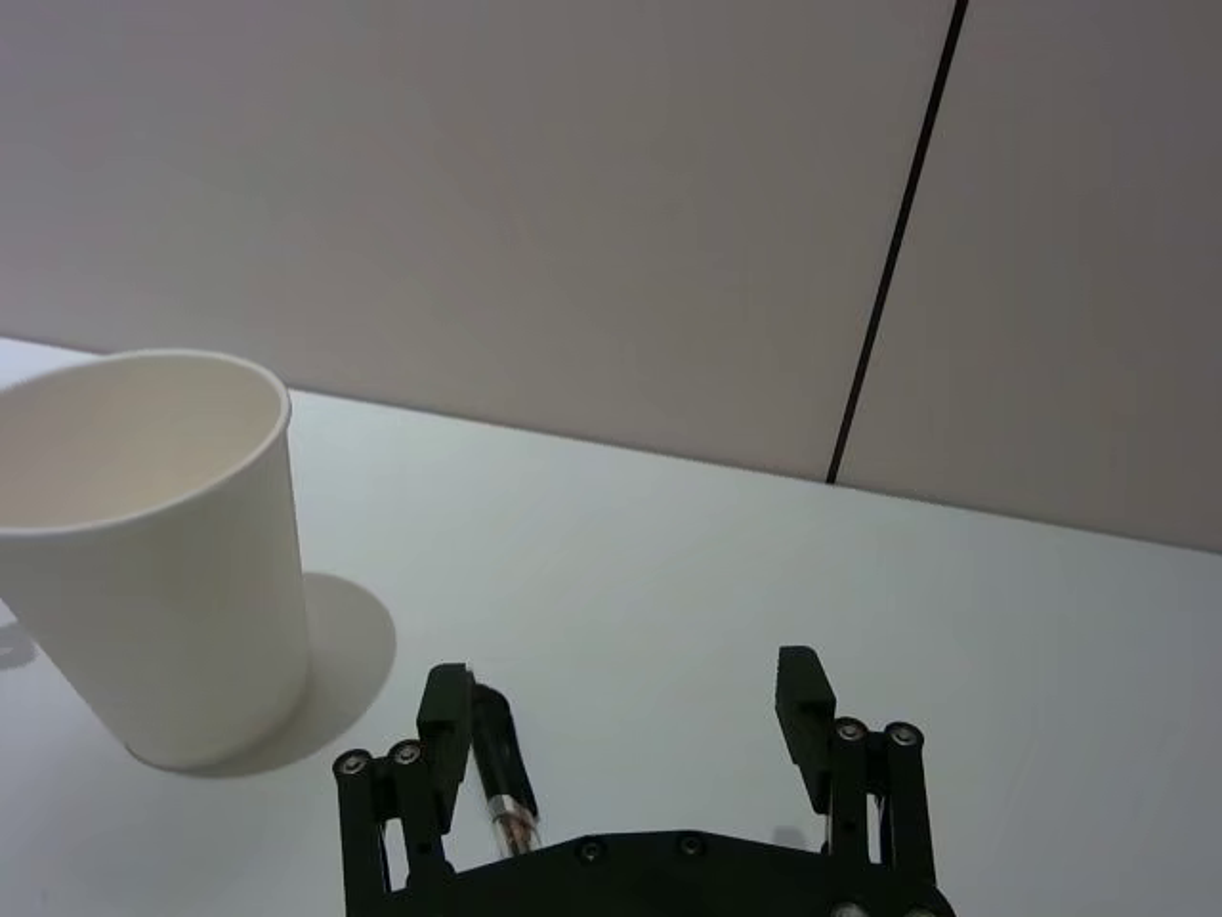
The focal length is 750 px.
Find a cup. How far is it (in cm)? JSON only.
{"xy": [163, 554], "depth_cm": 19.1}
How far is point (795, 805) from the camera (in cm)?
25.8
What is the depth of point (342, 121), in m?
0.339
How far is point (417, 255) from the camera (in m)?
0.369
